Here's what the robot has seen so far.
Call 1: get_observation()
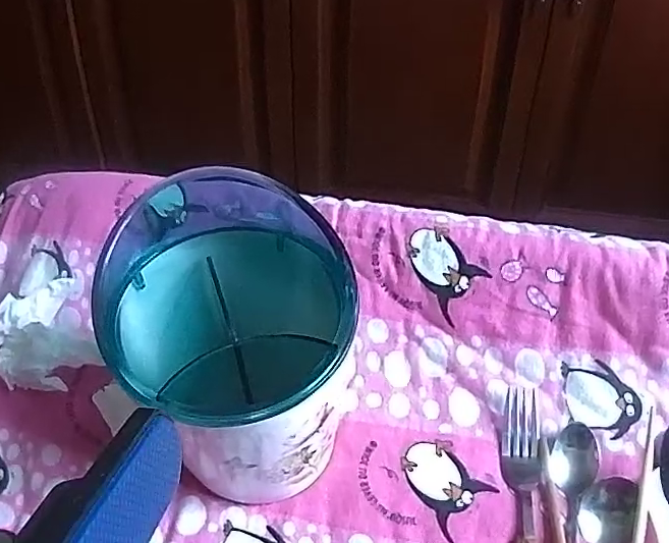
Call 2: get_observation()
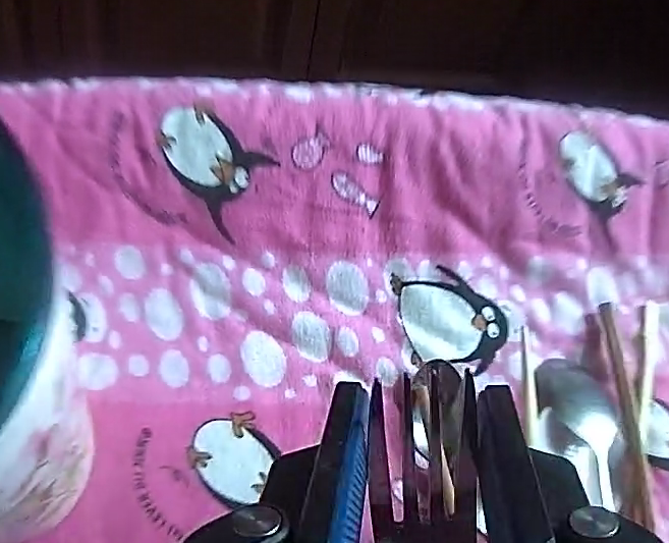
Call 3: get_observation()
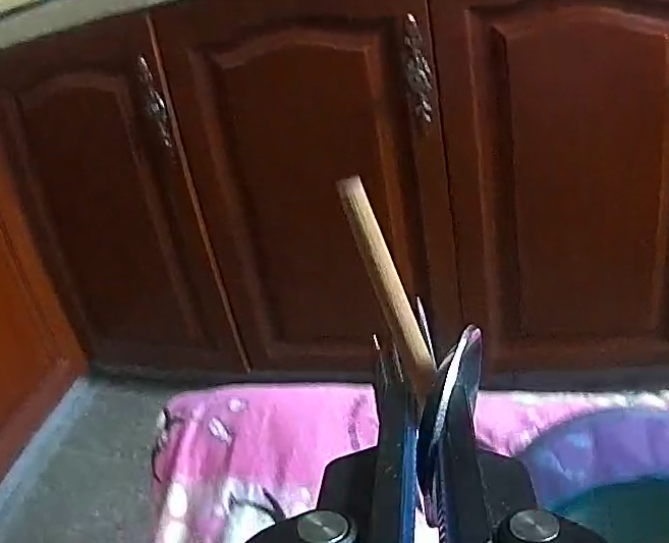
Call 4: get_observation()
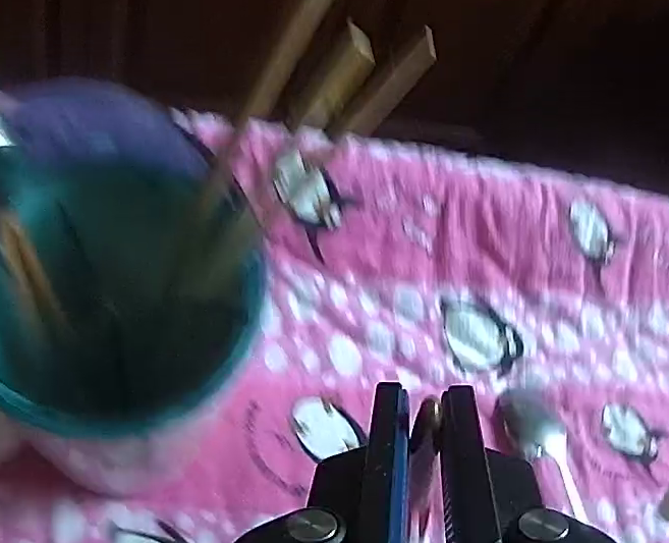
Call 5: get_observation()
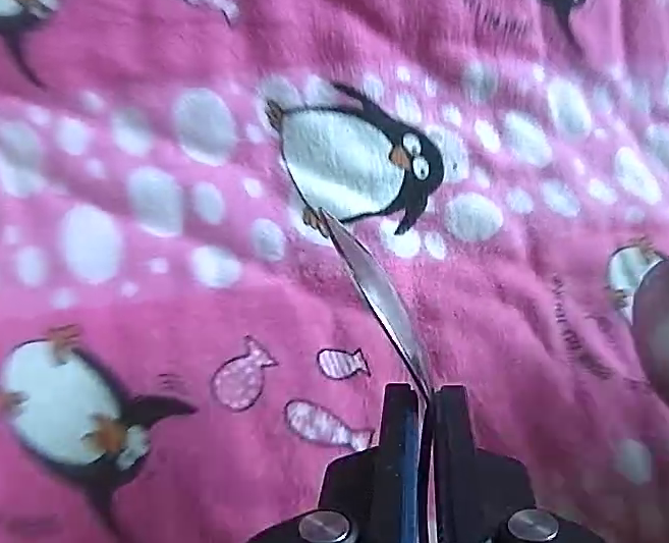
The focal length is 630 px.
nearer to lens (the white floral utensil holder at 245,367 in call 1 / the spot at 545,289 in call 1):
white floral utensil holder at 245,367 in call 1
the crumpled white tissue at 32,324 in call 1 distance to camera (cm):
37
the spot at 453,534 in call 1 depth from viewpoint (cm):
31
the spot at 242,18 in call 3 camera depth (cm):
82
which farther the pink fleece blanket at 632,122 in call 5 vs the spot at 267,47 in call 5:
pink fleece blanket at 632,122 in call 5
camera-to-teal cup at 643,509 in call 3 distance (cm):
18
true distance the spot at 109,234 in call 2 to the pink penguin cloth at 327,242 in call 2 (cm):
10
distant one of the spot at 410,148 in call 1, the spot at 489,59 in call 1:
spot at 410,148 in call 1
